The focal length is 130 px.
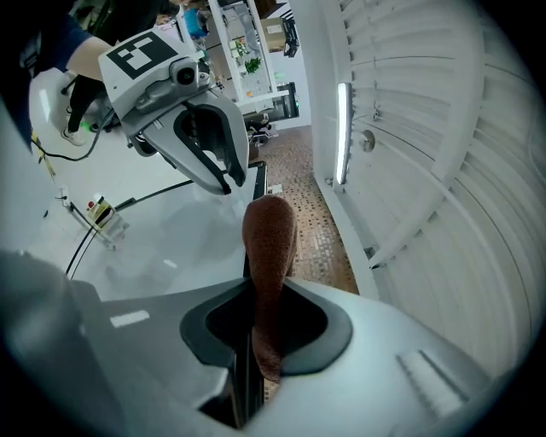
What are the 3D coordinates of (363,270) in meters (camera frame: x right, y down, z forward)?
(1.143, 0.664, 1.324)

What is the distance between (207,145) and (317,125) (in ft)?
7.985

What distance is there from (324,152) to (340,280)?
6.975ft

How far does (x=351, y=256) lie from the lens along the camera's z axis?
57.63 inches

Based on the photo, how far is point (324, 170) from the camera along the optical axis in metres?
2.437

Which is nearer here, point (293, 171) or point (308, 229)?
point (308, 229)

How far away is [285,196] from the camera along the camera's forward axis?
96.47 inches

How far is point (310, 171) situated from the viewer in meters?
2.846

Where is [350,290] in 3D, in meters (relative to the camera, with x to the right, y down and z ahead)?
(0.921, 0.854, 1.226)

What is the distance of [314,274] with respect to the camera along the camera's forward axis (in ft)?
4.785

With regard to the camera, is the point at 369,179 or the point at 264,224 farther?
the point at 369,179

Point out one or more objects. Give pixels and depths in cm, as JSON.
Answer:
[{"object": "cloth", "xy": [270, 239], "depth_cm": 9.3}]

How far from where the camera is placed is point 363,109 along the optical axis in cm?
117.8

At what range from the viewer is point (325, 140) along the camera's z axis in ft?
6.589

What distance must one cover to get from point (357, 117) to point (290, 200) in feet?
5.584

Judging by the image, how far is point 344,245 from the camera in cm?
158.7

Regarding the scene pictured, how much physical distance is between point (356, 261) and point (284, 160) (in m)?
3.007

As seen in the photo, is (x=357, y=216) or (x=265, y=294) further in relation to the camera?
(x=357, y=216)
